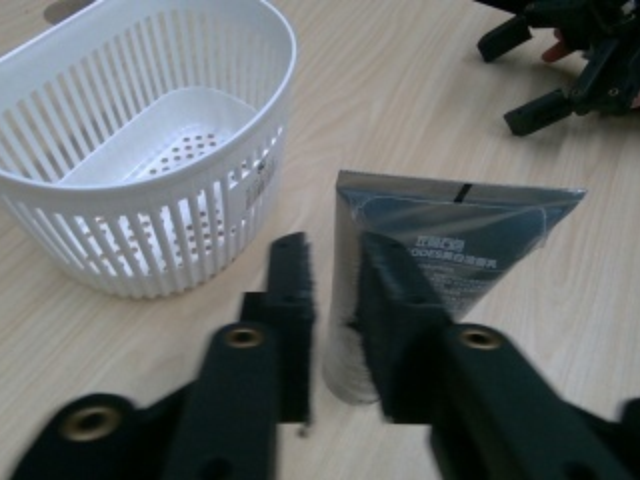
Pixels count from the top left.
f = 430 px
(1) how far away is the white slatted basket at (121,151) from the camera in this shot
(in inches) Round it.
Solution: 10
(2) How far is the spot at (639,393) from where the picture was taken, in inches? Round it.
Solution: 9
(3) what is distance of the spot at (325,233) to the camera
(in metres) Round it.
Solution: 0.27
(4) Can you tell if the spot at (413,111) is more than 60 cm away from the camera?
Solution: No
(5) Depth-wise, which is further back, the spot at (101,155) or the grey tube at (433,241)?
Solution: spot at (101,155)
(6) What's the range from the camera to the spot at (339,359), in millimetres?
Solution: 183
